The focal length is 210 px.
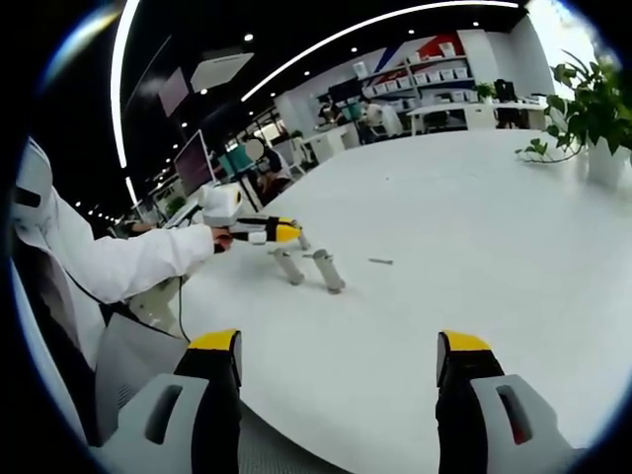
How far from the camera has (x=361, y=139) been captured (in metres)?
3.775

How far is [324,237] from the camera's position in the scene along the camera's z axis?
0.423 m

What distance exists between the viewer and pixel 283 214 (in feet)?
2.063

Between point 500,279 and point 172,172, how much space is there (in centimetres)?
588.1

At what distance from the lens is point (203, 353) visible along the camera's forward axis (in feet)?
0.333

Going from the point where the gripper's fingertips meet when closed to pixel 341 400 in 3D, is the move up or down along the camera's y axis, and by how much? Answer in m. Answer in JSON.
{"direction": "down", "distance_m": 0.089}

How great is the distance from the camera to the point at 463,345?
0.107m

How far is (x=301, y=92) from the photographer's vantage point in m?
4.716

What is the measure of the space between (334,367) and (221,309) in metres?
0.265

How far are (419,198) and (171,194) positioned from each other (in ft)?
18.062

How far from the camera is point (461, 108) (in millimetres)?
1901

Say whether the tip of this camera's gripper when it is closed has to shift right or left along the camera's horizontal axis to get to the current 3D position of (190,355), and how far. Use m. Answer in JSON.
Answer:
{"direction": "left", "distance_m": 0.091}

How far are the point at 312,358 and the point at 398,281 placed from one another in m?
0.142

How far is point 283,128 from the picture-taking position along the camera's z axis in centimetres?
511.3

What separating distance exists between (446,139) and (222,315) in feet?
3.191

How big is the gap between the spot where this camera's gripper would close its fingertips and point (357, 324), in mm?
114

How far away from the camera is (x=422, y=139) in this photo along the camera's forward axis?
0.830 m

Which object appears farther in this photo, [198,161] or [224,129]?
[224,129]

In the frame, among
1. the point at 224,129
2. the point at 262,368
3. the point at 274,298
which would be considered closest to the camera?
the point at 262,368

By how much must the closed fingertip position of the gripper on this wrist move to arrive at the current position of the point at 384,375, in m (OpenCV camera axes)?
(0.049, 0.065, 0.042)

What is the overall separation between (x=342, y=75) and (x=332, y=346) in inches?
238.60

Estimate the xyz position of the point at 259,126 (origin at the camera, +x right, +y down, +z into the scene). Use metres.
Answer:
(-1.906, -3.169, 4.911)

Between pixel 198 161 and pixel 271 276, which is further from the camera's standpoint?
pixel 198 161

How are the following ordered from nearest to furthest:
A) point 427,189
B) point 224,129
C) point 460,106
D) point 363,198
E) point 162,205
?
point 427,189 → point 363,198 → point 224,129 → point 460,106 → point 162,205

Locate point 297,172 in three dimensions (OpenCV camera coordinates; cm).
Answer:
(-41.3, -93.3, 265.9)

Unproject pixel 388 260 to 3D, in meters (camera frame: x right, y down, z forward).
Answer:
(0.087, 0.025, 0.299)
